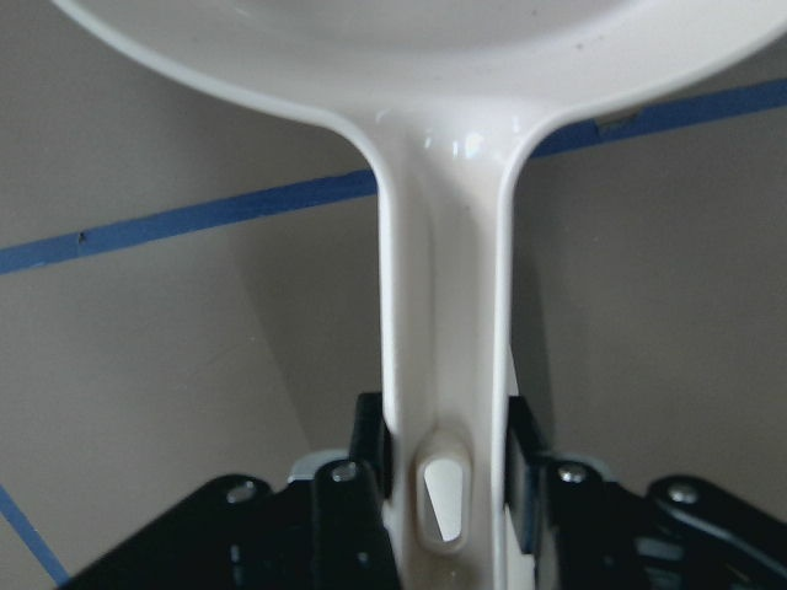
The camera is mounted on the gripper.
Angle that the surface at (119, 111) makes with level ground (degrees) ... 0
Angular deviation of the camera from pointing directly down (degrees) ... 24
